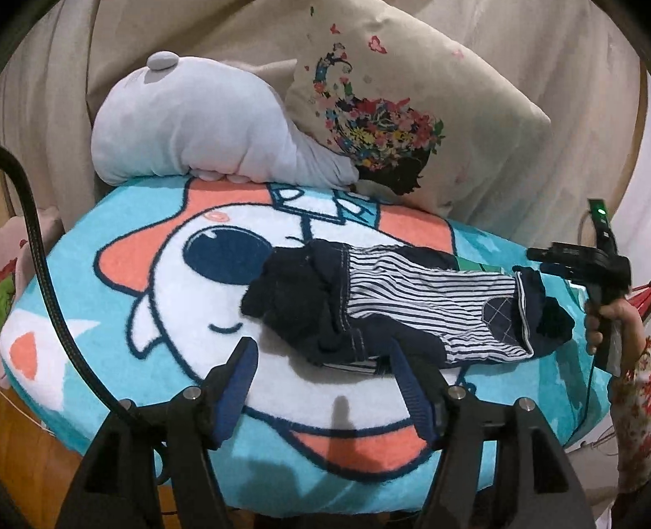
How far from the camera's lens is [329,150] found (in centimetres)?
34.8

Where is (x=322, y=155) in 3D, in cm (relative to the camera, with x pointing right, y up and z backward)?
(-0.5, 15.9, -34.9)

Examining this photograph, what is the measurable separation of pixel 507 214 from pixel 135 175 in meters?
0.695

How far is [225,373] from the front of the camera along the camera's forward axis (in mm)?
85

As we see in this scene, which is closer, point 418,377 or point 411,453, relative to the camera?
point 418,377

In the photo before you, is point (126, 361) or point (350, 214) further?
point (350, 214)

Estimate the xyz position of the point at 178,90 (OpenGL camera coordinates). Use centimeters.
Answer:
(-19.0, 22.9, -23.4)

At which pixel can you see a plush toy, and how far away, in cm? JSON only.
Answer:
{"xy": [194, 132], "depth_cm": 27.0}

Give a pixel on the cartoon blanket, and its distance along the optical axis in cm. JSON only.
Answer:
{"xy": [119, 294], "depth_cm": 17.8}

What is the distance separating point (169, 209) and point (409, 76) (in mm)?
342

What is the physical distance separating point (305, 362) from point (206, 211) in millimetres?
229

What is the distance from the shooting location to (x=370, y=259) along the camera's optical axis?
0.235 meters

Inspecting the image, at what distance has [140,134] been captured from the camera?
253 millimetres

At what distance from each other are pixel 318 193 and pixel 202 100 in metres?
0.218

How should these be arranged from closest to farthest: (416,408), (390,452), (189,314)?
(416,408)
(390,452)
(189,314)

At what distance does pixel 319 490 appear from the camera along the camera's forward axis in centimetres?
11.2

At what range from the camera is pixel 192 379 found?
0.489ft

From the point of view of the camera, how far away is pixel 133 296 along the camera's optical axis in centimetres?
18.1

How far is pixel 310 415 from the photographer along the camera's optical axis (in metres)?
0.151
